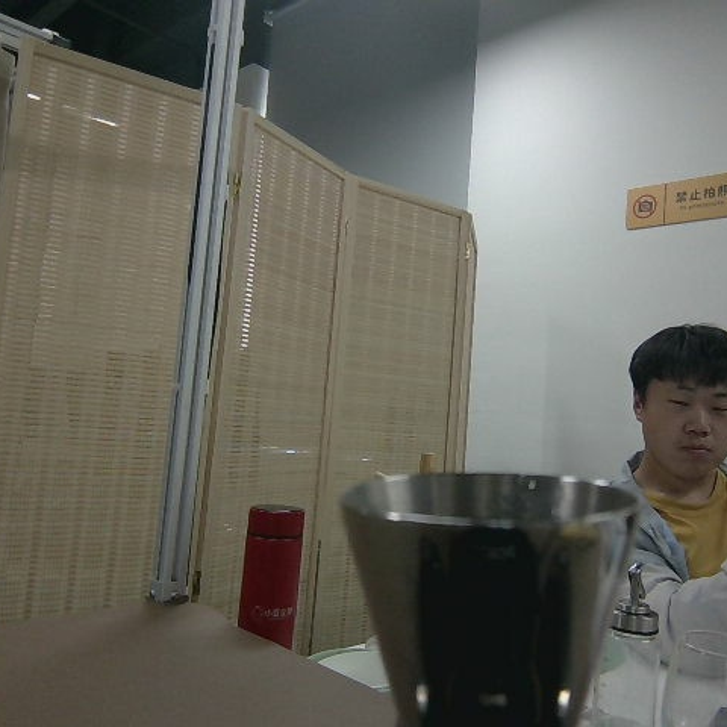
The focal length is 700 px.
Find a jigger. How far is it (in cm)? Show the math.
Location: (439, 574)
Endpoints: (367, 600), (612, 600)
Span in pixels = 612 - 367 = 245 px
Actual span ≈ 8.5 cm
Depth = focal length × actual span / span in pixels = 700 × 8.5 / 245 = 24.3 cm
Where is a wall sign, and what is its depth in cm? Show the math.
Location: (702, 197)
Endpoints: (681, 181), (687, 220)
Span in pixels = √((687 - 681)² + (220 - 181)²) = 39 px
Actual span ≈ 14.1 cm
Depth = focal length × actual span / span in pixels = 700 × 14.1 / 39 = 253.1 cm
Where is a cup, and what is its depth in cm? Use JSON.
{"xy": [718, 685], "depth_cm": 46.7}
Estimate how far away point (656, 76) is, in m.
2.537
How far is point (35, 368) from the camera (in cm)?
121.4
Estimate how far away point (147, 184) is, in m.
1.323
